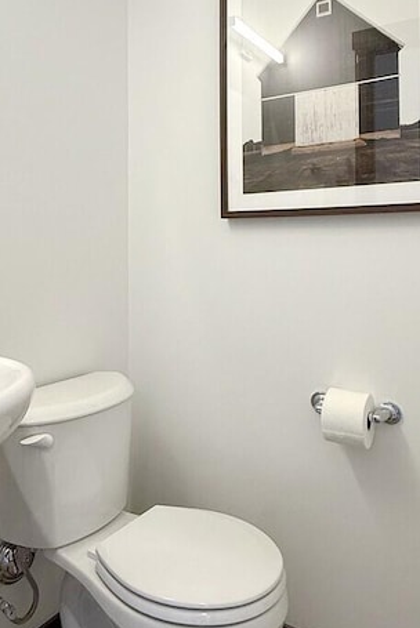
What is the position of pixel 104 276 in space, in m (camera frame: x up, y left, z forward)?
(0.12, 0.33, 1.77)

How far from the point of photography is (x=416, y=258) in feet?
4.55

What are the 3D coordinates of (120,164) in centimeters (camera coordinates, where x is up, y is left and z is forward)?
(49, 29, 180)

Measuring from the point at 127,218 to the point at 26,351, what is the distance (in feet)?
1.87

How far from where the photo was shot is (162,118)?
5.69ft

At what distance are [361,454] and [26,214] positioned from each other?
105 cm

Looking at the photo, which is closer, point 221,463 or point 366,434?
point 366,434

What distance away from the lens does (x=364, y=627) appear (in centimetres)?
161

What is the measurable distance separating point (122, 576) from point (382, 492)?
66 cm

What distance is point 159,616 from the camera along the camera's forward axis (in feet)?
3.86

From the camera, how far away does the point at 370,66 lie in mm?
1349

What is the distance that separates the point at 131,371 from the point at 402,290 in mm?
902

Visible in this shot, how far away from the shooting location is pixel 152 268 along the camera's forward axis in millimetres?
1823

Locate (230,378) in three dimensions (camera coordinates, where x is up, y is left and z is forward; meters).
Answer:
(-0.17, -0.05, 1.71)

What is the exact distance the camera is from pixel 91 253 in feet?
5.62

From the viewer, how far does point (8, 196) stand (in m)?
1.42

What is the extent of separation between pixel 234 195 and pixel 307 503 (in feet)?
2.78

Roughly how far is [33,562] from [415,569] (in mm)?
956

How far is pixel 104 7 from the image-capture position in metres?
1.66
